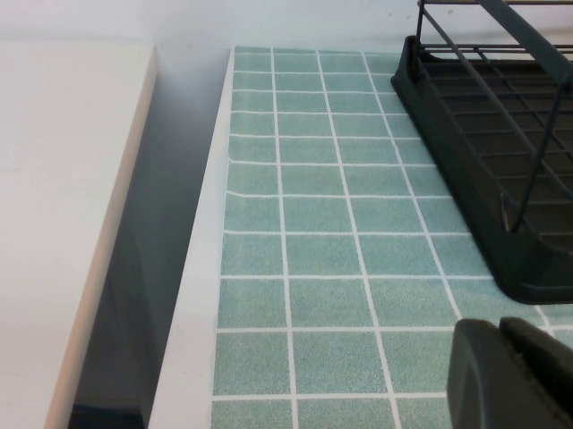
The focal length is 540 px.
Query: What is the distance between the camera and the spot at (421, 361)? (Unit: m) Round it.
Result: 0.30 meters
Query: how far between the spot at (540, 353) and the spot at (367, 108)
(Unit: m) Round it.
Result: 0.43 meters
Query: What's the 3D distance the spot at (262, 64) to the spot at (39, 353)? (Unit: m) Round it.
Result: 0.37 meters
Query: Compute the depth of the spot at (457, 258) in camera coordinates. (Unit: m) Round it.
Result: 0.36 meters
Query: Is the spot at (39, 353) nearer to the camera than the spot at (109, 134), or the other way round?
Result: The spot at (39, 353)
Query: Determine whether the spot at (540, 353) is located at a distance greater than 0.05 meters from the camera.
Result: Yes
